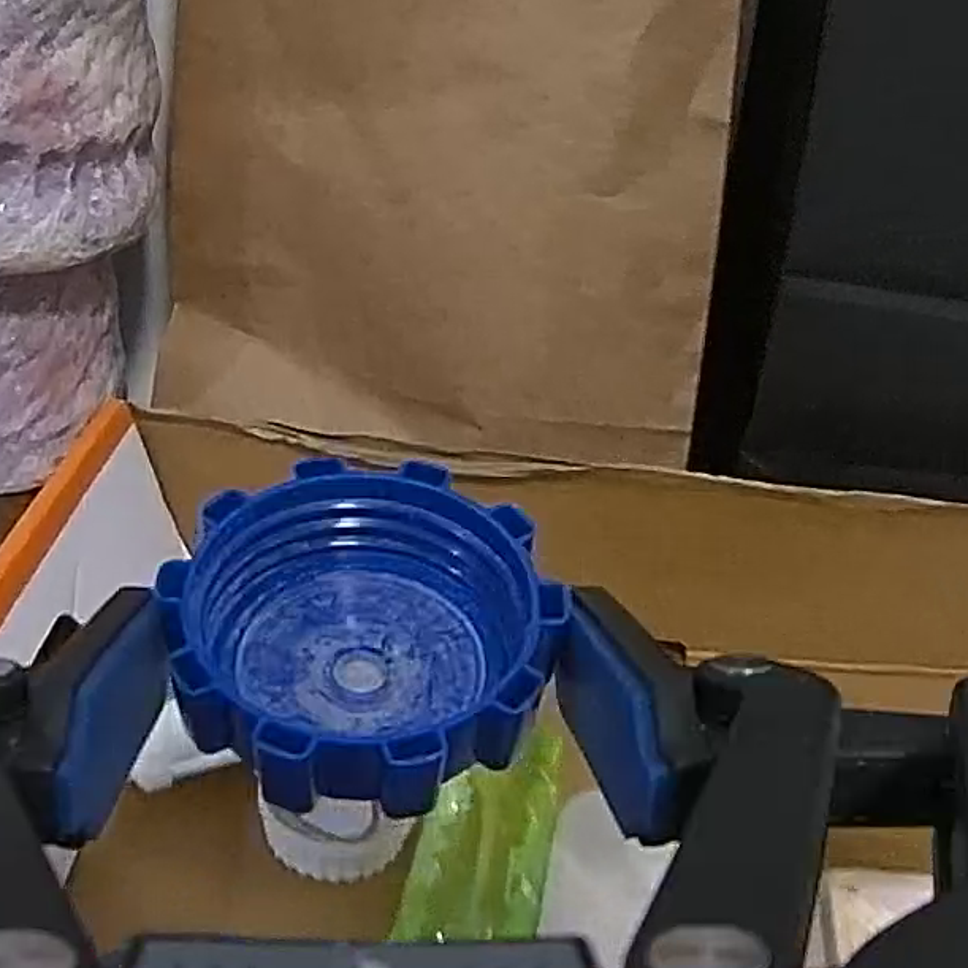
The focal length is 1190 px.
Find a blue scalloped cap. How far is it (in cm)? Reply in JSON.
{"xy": [368, 628], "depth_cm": 15.3}
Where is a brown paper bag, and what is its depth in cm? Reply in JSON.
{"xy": [455, 27], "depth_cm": 39.8}
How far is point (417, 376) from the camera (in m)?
0.43
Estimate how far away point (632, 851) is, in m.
0.25
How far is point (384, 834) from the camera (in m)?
0.28
